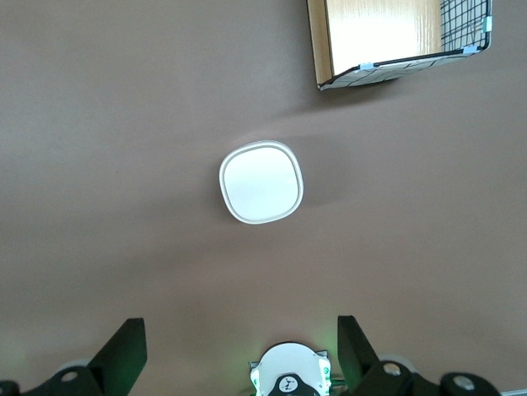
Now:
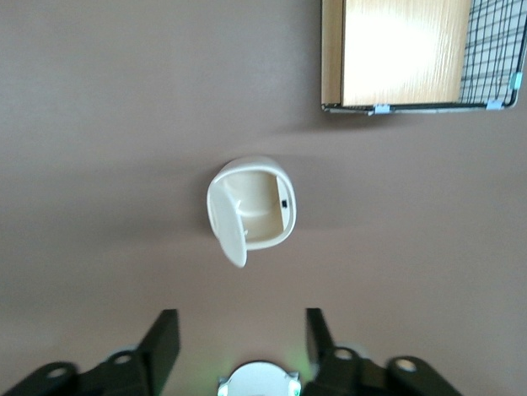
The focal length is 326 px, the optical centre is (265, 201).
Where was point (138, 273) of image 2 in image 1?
[164, 265]
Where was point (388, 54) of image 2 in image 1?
[369, 22]
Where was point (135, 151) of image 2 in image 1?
[151, 149]
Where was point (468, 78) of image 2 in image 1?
[447, 34]
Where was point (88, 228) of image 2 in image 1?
[115, 226]
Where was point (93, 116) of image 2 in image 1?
[110, 121]
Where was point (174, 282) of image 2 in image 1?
[197, 270]
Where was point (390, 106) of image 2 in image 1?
[374, 63]
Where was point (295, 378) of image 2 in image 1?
[324, 357]
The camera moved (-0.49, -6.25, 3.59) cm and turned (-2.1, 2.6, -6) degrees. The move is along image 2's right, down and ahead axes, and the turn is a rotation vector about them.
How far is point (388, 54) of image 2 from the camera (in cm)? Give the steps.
Match in image 1: (369, 22)
Lens distortion: small
Corrected for the turn = (369, 22) rotated by (2.1, -2.6, 6) degrees = (374, 20)
Shift in y = 20 - 54 = -34 px
Pixels from centre = 20 - 201 = -181 px
Depth = (focal length * move down - pixels from centre * move ahead) / shift = (326 * (-6.25) - (-181) * 3.59) / (-34) = (-2037.5 - (-649.79)) / (-34) = -1387.71 / (-34) = 40.8 cm
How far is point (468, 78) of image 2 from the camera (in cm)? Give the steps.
Match in image 1: (447, 34)
Lens distortion: small
Corrected for the turn = (447, 34) rotated by (2.1, -2.6, 6) degrees = (448, 42)
Shift in y = 42 - 78 = -36 px
Pixels from centre = 42 - 201 = -159 px
Depth = (focal length * move down - pixels from centre * move ahead) / shift = (326 * (-6.25) - (-159) * 3.59) / (-36) = (-2037.5 - (-570.81)) / (-36) = -1466.69 / (-36) = 40.7 cm
